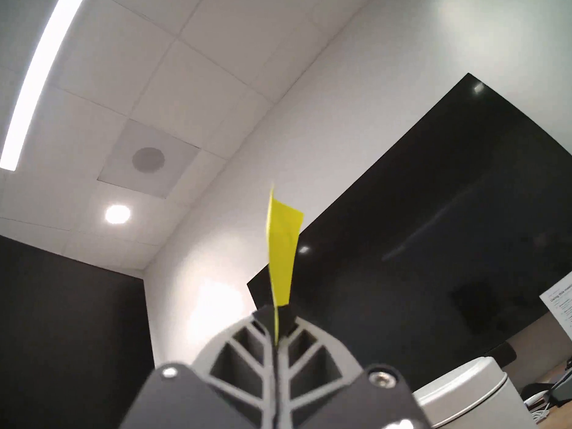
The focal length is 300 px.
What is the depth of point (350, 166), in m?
1.704
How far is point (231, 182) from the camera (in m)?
2.459
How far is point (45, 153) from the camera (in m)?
1.849
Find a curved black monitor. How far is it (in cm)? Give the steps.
Position in the image: (432, 261)
Opposite edges: (371, 166), (524, 327)
Size in pixels = √((524 − 371)² + (327 − 166)²) = 222 px
Actual size ≈ 95.1 cm
Distance from the camera = focal length × actual size ÷ size in pixels = 300 × 95.1 ÷ 222 = 128.5 cm
